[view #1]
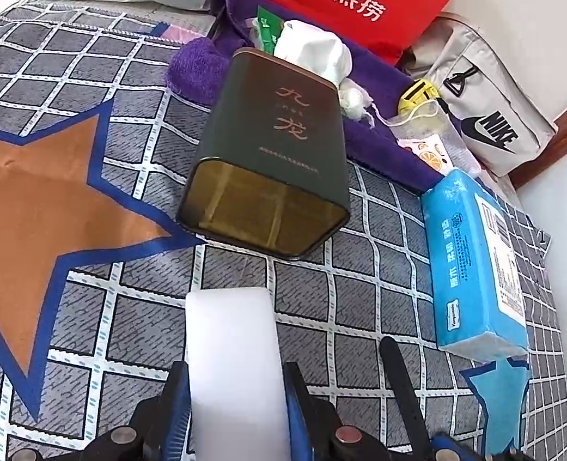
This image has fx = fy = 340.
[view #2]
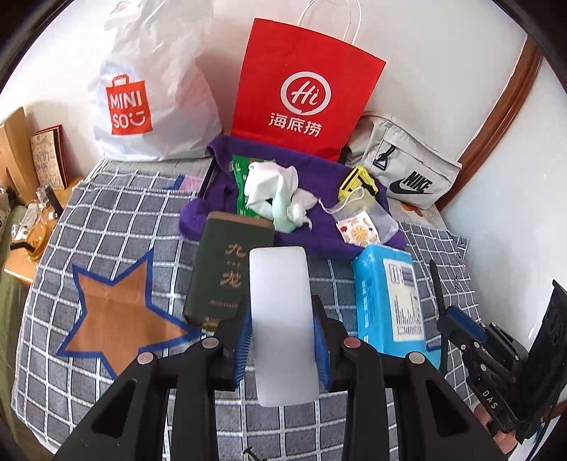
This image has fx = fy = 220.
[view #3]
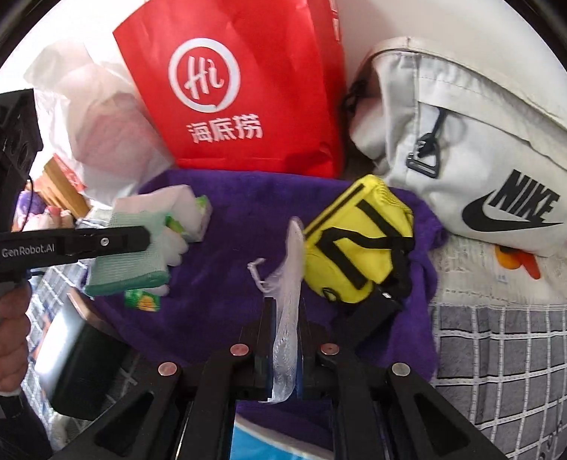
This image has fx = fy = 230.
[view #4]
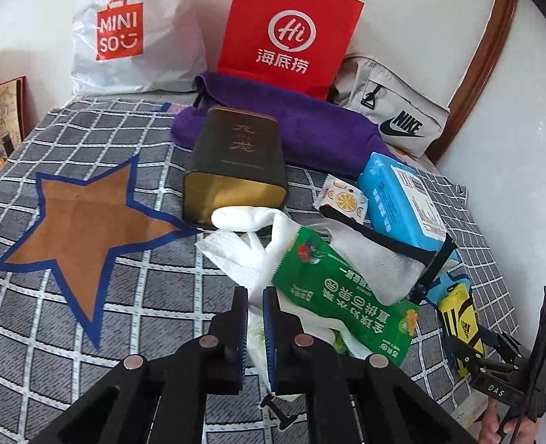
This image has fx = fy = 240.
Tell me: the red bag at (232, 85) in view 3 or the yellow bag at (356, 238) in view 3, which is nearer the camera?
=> the yellow bag
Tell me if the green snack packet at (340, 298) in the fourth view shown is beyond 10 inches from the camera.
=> no
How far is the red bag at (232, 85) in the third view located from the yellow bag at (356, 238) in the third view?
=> 6.8 inches
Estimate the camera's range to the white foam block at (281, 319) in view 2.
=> 3.8 inches
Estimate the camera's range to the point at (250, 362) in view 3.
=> 2.7 inches
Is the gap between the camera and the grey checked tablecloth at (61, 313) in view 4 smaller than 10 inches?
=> yes
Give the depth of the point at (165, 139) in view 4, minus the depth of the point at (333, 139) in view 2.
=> -4.6 inches
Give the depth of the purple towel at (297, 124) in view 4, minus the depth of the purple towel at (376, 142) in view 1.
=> 4.5 inches
